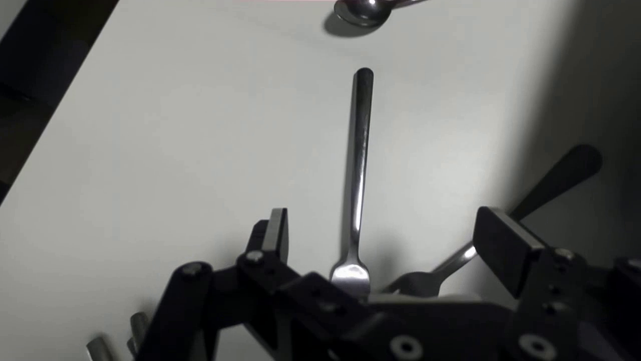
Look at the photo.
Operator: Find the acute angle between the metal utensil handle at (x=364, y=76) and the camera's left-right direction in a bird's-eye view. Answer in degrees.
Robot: 87°
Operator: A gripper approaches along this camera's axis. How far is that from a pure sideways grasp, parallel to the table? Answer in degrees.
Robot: 80°
